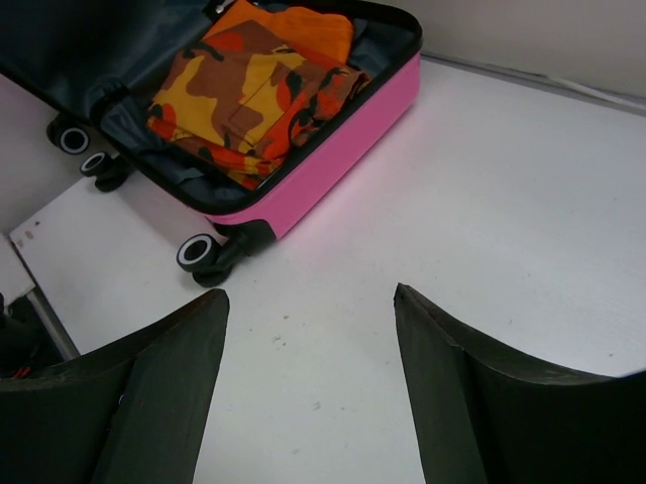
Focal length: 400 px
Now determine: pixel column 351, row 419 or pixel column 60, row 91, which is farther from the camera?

Pixel column 60, row 91 is the farther one.

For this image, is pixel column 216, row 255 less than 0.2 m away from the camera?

no

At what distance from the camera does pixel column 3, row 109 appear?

Depth: 0.650 m.

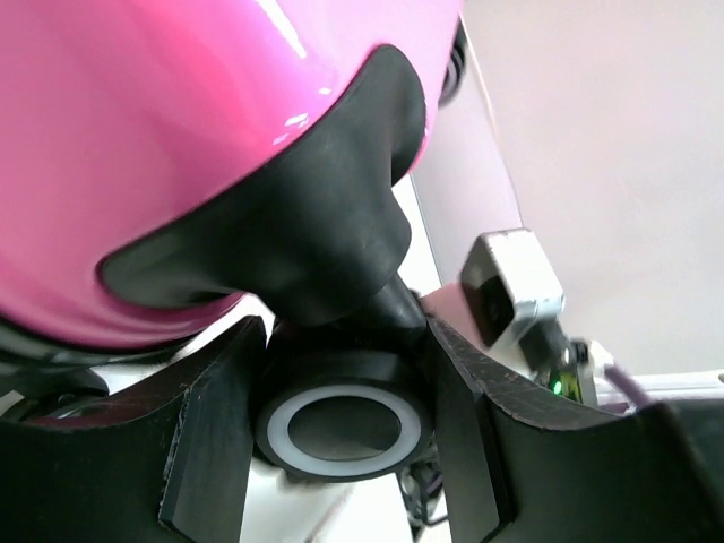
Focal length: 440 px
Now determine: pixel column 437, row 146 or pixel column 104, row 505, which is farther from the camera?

Pixel column 437, row 146 is the farther one.

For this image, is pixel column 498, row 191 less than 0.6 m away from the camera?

no

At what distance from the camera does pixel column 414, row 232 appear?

Depth: 0.721 m.

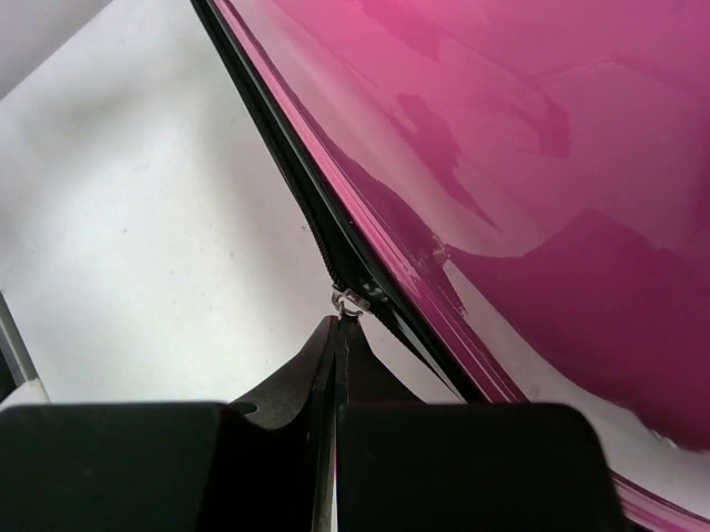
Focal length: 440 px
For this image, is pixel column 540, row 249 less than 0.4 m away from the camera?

yes

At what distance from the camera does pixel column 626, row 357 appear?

Depth: 0.214 m.

